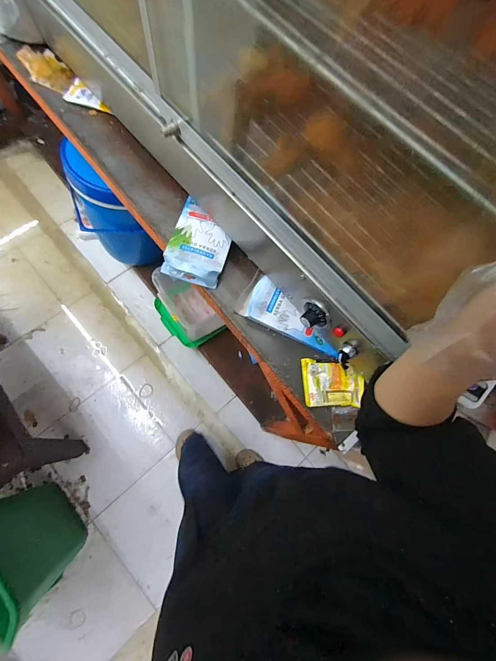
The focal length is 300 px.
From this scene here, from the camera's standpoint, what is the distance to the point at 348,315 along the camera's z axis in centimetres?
45.7

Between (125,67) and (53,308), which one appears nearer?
(125,67)

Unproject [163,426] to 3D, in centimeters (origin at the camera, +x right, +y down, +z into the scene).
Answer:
(-37.6, 42.9, 133.7)

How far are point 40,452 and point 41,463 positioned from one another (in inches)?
1.64

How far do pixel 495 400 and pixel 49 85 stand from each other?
1.197 meters

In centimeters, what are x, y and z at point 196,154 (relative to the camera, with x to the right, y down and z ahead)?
(-8.7, -29.9, 50.9)

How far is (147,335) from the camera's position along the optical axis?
142.2cm

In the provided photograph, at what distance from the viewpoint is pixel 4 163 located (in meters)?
1.580

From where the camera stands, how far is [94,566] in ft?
3.891

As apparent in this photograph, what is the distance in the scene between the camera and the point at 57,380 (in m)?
1.328

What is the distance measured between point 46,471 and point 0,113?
177.9 centimetres

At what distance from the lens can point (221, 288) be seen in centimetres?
61.3

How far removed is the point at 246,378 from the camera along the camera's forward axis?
4.359ft

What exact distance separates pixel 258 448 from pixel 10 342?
120.9cm

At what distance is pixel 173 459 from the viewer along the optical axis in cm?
130.6

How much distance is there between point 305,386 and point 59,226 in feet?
5.192

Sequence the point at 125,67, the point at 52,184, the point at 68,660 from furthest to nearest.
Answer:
the point at 52,184 > the point at 68,660 > the point at 125,67

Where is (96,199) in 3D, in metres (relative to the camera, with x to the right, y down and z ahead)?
(-0.516, -0.446, 1.017)

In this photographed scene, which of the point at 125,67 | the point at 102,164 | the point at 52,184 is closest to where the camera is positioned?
the point at 125,67

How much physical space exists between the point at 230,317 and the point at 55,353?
113.5 cm

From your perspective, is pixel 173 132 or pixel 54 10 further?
pixel 54 10

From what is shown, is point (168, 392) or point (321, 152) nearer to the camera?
point (321, 152)

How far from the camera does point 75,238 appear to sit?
1.518 m
